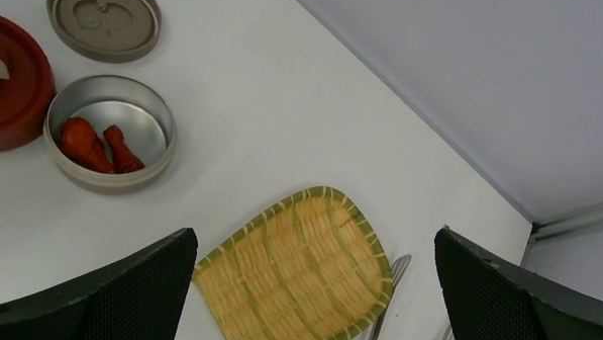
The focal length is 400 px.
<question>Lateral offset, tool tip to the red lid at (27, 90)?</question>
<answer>Centering the tool tip on the red lid at (27, 90) calls for a sideways translation of 257 mm to the left.</answer>
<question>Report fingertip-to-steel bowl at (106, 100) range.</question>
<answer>From the fingertips, the distance to the steel bowl at (106, 100) comes to 358 mm.</answer>
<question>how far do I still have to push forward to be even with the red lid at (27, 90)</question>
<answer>The remaining forward travel before the fingers are even with the red lid at (27, 90) is 206 mm.</answer>
